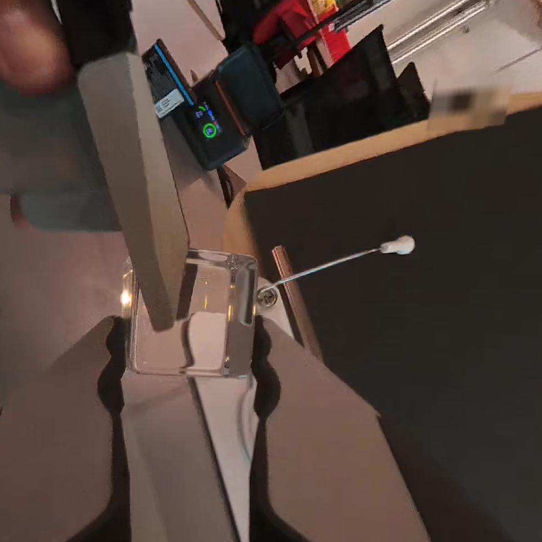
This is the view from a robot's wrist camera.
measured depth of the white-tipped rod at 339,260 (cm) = 25.9
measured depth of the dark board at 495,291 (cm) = 29.0
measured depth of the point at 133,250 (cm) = 11.4
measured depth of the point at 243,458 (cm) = 33.5
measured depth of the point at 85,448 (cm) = 7.4
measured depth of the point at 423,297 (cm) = 28.1
